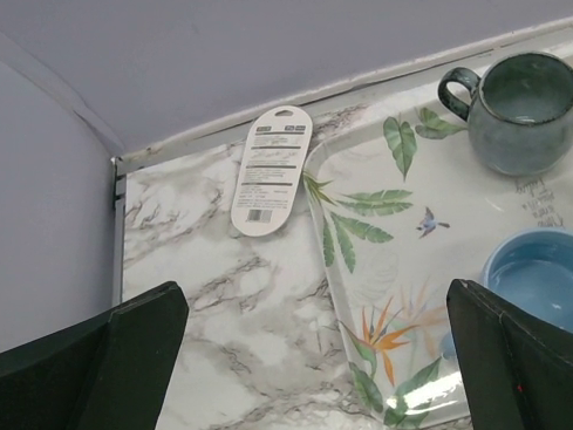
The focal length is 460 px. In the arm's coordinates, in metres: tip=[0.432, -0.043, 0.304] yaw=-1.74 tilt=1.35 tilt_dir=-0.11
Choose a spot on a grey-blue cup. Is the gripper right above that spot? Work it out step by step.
Grey-blue cup: pixel (527, 110)
Where the gripper would land: (401, 398)
Error right in the picture ≈ 0.134 m
Error up in the picture ≈ 0.227 m
Picture right, in the arm's axes = (cos(yaw), sin(yaw)) = (cos(-1.74), sin(-1.74)) = (-0.168, -0.986)
Picture up, in the arm's axes = (-sin(yaw), cos(yaw)) = (0.986, -0.168)
Move = error right × picture right + error up × picture up = 0.134 × (-0.168, -0.986) + 0.227 × (0.986, -0.168) = (0.201, -0.170) m
New position = tip + move = (0.432, -0.043) + (0.201, -0.170) = (0.633, -0.213) m
Distance to move = √(0.201² + (-0.170)²) = 0.263 m
Lined up (within 0.02 m)? 0.263 ≥ 0.02, so no
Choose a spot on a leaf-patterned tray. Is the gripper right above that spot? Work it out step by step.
Leaf-patterned tray: pixel (369, 286)
Where the gripper would land: (401, 398)
Error right in the picture ≈ -0.024 m
Error up in the picture ≈ 0.102 m
Picture right, in the arm's axes = (cos(yaw), sin(yaw)) = (cos(-1.74), sin(-1.74)) = (-0.168, -0.986)
Picture up, in the arm's axes = (-sin(yaw), cos(yaw)) = (0.986, -0.168)
Move = error right × picture right + error up × picture up = -0.024 × (-0.168, -0.986) + 0.102 × (0.986, -0.168) = (0.105, 0.007) m
New position = tip + move = (0.432, -0.043) + (0.105, 0.007) = (0.537, -0.036) m
Distance to move = √(0.105² + 0.007²) = 0.105 m
Lined up (within 0.02 m)? 0.105 ≥ 0.02, so no
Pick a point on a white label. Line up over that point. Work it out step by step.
White label: pixel (272, 170)
Where the gripper would land: (401, 398)
Error right in the picture ≈ -0.124 m
Error up in the picture ≈ 0.239 m
Picture right, in the arm's axes = (cos(yaw), sin(yaw)) = (cos(-1.74), sin(-1.74)) = (-0.168, -0.986)
Picture up, in the arm's axes = (-sin(yaw), cos(yaw)) = (0.986, -0.168)
Move = error right × picture right + error up × picture up = -0.124 × (-0.168, -0.986) + 0.239 × (0.986, -0.168) = (0.256, 0.082) m
New position = tip + move = (0.432, -0.043) + (0.256, 0.082) = (0.688, 0.039) m
Distance to move = √(0.256² + 0.082²) = 0.269 m
Already lined up (within 0.02 m)? 0.269 ≥ 0.02, so no
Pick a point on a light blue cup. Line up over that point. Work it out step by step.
Light blue cup: pixel (551, 286)
Where the gripper would land: (401, 398)
Error right in the picture ≈ 0.136 m
Error up in the picture ≈ 0.085 m
Picture right, in the arm's axes = (cos(yaw), sin(yaw)) = (cos(-1.74), sin(-1.74)) = (-0.168, -0.986)
Picture up, in the arm's axes = (-sin(yaw), cos(yaw)) = (0.986, -0.168)
Move = error right × picture right + error up × picture up = 0.136 × (-0.168, -0.986) + 0.085 × (0.986, -0.168) = (0.061, -0.148) m
New position = tip + move = (0.432, -0.043) + (0.061, -0.148) = (0.493, -0.191) m
Distance to move = √(0.061² + (-0.148)²) = 0.160 m
Already lined up (within 0.02 m)? 0.160 ≥ 0.02, so no
